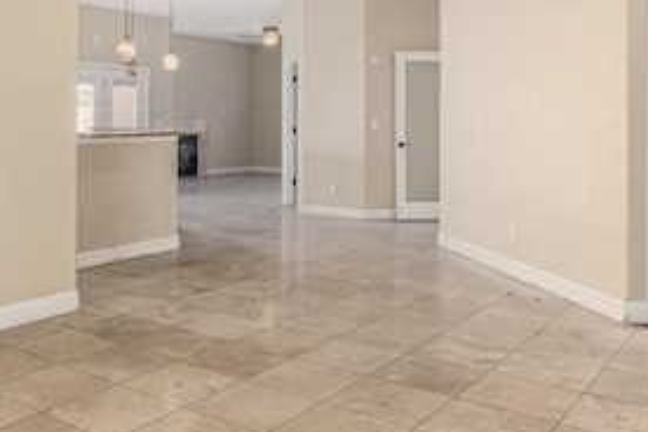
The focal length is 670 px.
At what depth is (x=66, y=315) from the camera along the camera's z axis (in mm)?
4167

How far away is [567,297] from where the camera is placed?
518 centimetres

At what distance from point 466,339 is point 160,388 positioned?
1.86 m

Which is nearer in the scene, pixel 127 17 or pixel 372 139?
pixel 372 139

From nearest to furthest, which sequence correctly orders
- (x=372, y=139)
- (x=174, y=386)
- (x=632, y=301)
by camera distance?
(x=174, y=386), (x=632, y=301), (x=372, y=139)

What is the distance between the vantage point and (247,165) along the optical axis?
15334mm

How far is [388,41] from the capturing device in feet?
28.2

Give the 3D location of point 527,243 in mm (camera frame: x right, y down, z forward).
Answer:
(1526, 167, 5660)

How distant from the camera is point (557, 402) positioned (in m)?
3.37

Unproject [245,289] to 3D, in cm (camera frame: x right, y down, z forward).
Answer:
(-62, 54, 509)

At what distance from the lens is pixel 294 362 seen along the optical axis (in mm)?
3627

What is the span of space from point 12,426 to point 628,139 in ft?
12.7

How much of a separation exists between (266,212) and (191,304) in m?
4.61

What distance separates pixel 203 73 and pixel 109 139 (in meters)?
8.38

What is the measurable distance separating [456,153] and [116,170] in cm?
327

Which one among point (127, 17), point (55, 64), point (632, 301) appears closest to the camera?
point (55, 64)

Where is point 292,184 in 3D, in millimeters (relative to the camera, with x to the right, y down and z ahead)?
(-544, -518, 10279)

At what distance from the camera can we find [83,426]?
2754 mm

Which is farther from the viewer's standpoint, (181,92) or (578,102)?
(181,92)

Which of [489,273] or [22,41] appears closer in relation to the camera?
[22,41]

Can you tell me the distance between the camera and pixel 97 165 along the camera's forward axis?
563cm

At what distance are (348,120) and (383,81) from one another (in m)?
0.68

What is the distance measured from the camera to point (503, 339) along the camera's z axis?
13.9 feet
